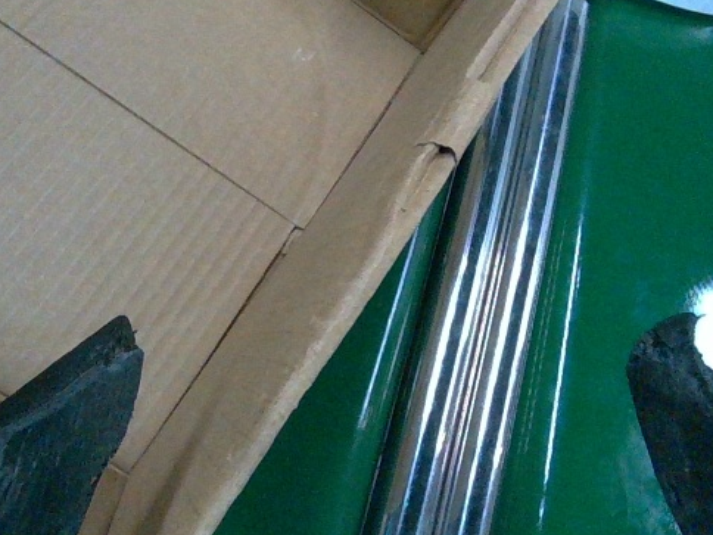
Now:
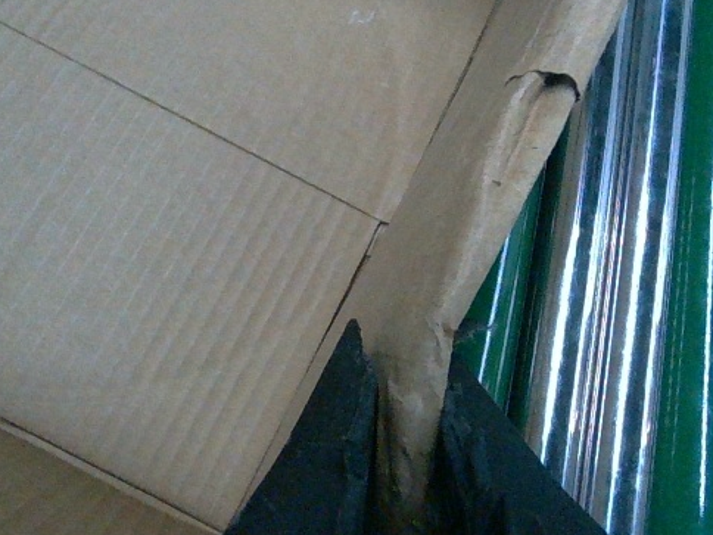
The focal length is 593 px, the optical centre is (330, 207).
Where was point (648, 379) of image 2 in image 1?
[512, 376]
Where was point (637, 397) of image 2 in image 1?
[501, 390]
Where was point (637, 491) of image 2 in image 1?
[494, 464]
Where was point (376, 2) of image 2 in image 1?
[321, 38]
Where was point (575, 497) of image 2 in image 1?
[443, 465]
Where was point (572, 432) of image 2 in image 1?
[447, 413]
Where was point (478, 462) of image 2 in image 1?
on the gripper
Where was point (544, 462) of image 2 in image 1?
[422, 436]
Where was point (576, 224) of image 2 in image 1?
[468, 242]
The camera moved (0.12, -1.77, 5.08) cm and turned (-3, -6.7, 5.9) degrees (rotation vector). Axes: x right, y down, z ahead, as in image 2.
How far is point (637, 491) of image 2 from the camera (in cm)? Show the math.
In image 1: (494, 464)
Lens distortion: small
With the camera's turn undone = (494, 464) rotated by (3, 6.7, -5.9) degrees = (592, 416)
Parallax in y = 416 - 491 = -75 px
Pixels from centre = 416 - 207 = 209 px
Depth = (focal length * move down - pixels from centre * move ahead) / parallax = (593 * (-1.77) - 209 * 5.08) / (-75) = (-1049.61 - 1061.72) / (-75) = -2111.33 / (-75) = 28.2 cm
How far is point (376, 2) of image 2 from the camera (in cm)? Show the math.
In image 1: (321, 38)
Lens distortion: small
With the camera's turn undone = (321, 38) rotated by (3, 6.7, -5.9) degrees = (372, 2)
Parallax in x = 372 - 376 = -4 px, too small to triangulate
Depth by eye ≈ 30.4 cm
